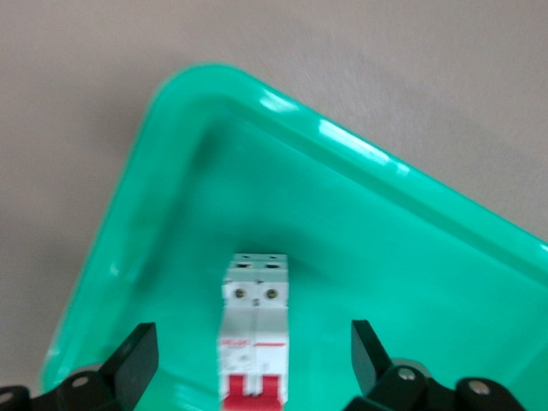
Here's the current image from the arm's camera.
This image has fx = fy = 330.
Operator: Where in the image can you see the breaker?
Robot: (254, 342)
